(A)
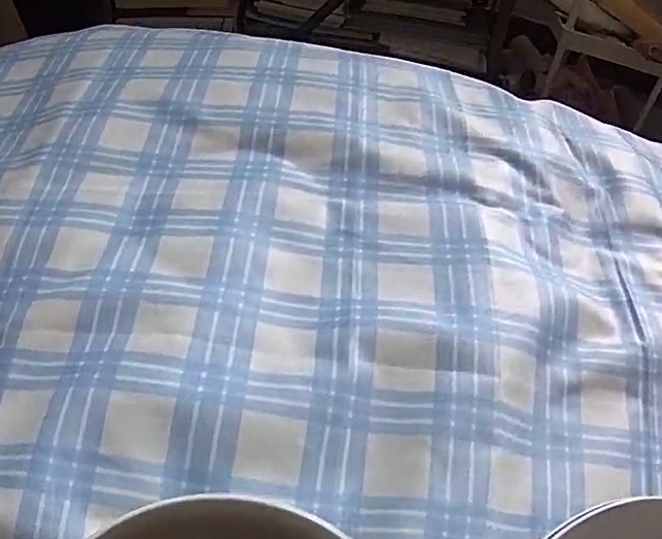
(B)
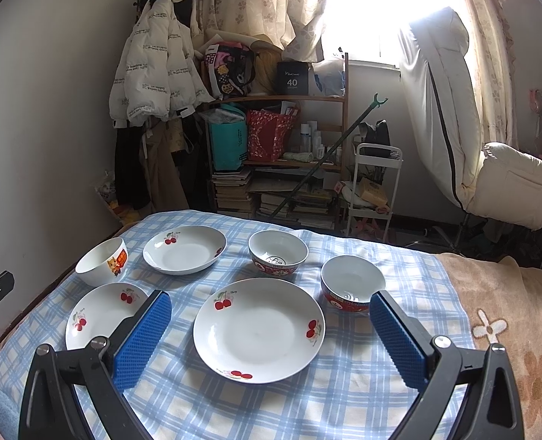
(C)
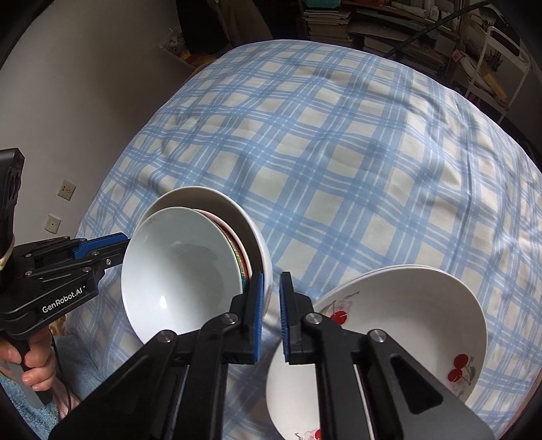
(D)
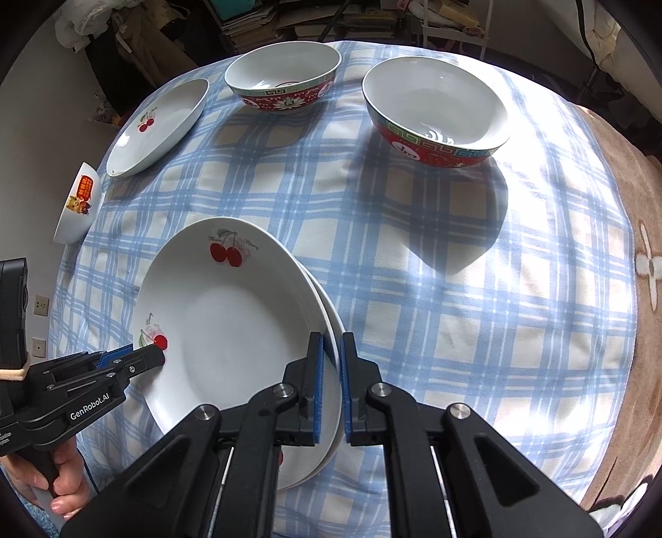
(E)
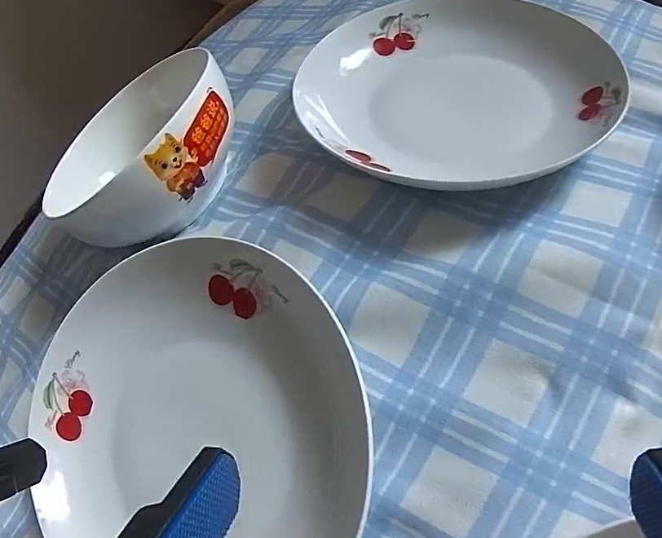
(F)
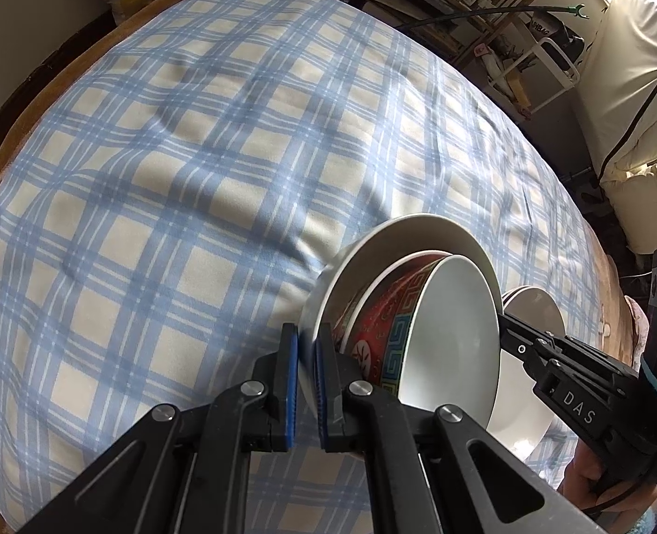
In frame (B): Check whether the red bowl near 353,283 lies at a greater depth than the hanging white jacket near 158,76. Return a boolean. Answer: False
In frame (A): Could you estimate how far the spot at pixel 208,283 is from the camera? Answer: 0.312 m
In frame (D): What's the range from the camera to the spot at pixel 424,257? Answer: 0.161 m
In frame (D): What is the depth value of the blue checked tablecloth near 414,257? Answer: 0.162 m
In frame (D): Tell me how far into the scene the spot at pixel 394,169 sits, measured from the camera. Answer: 0.176 m
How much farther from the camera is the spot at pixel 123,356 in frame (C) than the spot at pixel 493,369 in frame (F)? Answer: 0.027 m
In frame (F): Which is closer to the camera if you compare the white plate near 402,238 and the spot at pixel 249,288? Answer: The white plate near 402,238
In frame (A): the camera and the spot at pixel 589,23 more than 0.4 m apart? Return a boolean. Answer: True
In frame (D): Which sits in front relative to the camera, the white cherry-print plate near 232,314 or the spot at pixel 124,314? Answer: The white cherry-print plate near 232,314
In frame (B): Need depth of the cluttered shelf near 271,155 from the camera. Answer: 1.096 m
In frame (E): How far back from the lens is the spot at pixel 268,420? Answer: 0.215 m
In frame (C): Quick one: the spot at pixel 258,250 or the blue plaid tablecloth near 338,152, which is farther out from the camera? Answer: The blue plaid tablecloth near 338,152
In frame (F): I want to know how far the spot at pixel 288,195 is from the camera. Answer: 0.179 m
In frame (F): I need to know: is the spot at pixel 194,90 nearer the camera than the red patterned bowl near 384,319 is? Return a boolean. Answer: False
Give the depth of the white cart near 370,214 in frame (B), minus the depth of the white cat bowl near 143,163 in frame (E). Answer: 0.688 m
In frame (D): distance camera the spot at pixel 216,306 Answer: 0.167 m
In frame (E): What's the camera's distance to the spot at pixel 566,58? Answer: 0.267 m
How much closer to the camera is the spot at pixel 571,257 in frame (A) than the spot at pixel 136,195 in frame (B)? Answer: 0.711 m
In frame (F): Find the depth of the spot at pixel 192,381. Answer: 0.143 m
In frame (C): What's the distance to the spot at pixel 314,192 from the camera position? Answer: 0.181 m
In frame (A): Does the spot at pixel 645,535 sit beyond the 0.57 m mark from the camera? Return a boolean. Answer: False
